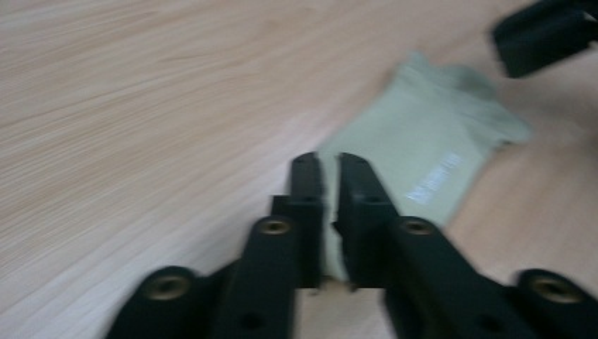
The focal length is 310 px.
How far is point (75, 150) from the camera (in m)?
0.169
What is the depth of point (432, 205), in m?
0.173
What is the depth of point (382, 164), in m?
0.180
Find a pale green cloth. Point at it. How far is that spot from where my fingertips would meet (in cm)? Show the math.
Where the fingertips would meet: pixel (325, 190), depth: about 11.4 cm
Pale green cloth: pixel (430, 130), depth: about 19.7 cm
Forward = object depth - fingertip depth = 19.7 - 11.4 = 8.3 cm
Right of the fingertips: about 7.5 cm
Down from the fingertips: about -3.3 cm
Distance = sqrt(forward^2 + right^2 + down^2) = sqrt(8.3^2 + 7.5^2 + (-3.3)^2) = 11.7 cm
